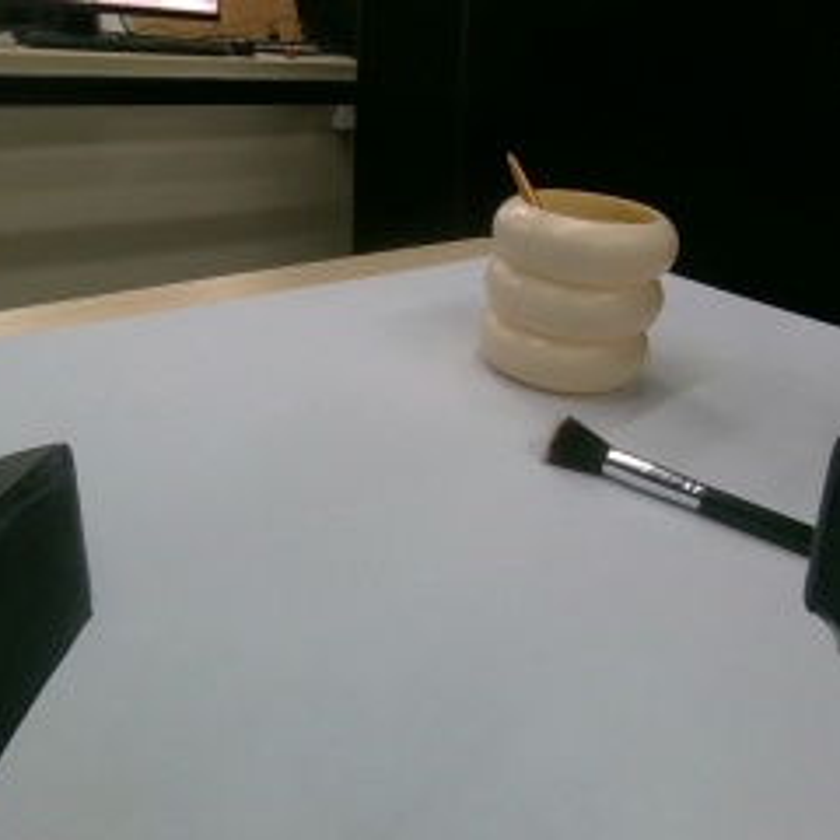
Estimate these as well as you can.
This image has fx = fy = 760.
- gripper aperture needed for the cream ribbed cup at <589, 246>? (in millimeters)
= 96
- Please tell me the depth of the makeup brush at <579, 449> as seen from the camera. (in millimeters)
= 359
- Could you estimate how far the cream ribbed cup at <589, 246> is from the camera? (in millimeters)
= 390
